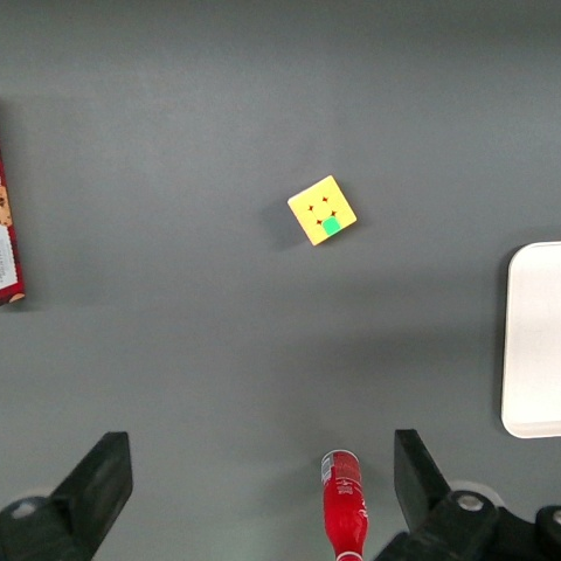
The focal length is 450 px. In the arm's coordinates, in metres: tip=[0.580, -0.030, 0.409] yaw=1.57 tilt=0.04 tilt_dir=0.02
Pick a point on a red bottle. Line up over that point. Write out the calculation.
Red bottle: at (347, 523)
Spot straight below the gripper: (279, 262)
Offset right in the picture ≈ 0.071 m
Offset up in the picture ≈ -0.265 m
Picture right, in the arm's axes = (cos(yaw), sin(yaw)) = (cos(1.57), sin(1.57)) = (0.001, 1.000)
Picture up, in the arm's axes = (-sin(yaw), cos(yaw)) = (-1.000, 0.001)
Move = offset right · picture right + offset up · picture up = 0.071 · (0.001, 1.000) + (-0.265) · (-1.000, 0.001) = (0.265, 0.071) m
Target = tip + move = (0.580, -0.030) + (0.265, 0.071) = (0.845, 0.041) m
Distance to move = √(0.265² + 0.071²) = 0.274 m
Lined up already (within 0.02 m)? 0.274 ≥ 0.02, so no
